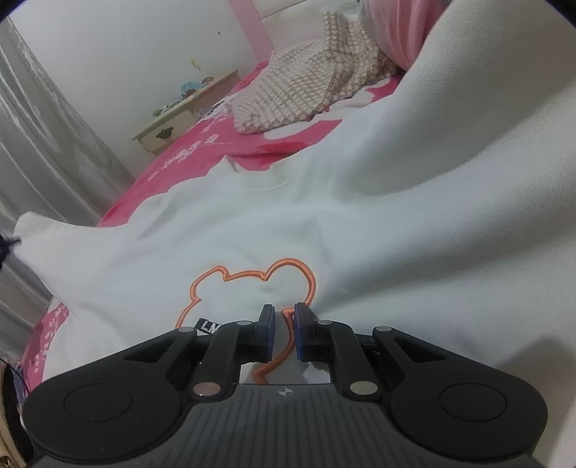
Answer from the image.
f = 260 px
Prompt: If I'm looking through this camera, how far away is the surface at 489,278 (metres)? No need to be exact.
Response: 0.10 metres.

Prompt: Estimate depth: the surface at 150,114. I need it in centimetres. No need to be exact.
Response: 124 centimetres.

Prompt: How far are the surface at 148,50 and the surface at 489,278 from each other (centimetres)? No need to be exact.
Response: 166 centimetres.

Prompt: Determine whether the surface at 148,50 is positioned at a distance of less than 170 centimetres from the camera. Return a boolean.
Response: True

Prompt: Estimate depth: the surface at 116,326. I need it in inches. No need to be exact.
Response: 9 inches.

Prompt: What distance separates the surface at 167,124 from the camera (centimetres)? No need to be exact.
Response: 106 centimetres.

